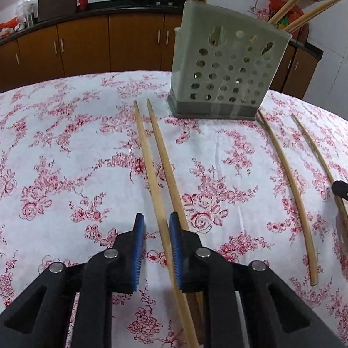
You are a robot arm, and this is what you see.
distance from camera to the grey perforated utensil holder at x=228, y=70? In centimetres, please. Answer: 17.0 cm.
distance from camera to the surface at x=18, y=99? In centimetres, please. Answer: 21.3 cm.
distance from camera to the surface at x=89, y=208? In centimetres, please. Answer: 12.8 cm.
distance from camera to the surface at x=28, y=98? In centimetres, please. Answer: 21.5 cm.
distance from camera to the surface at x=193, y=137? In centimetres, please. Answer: 19.2 cm.
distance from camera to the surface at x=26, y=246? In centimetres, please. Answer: 9.7 cm.
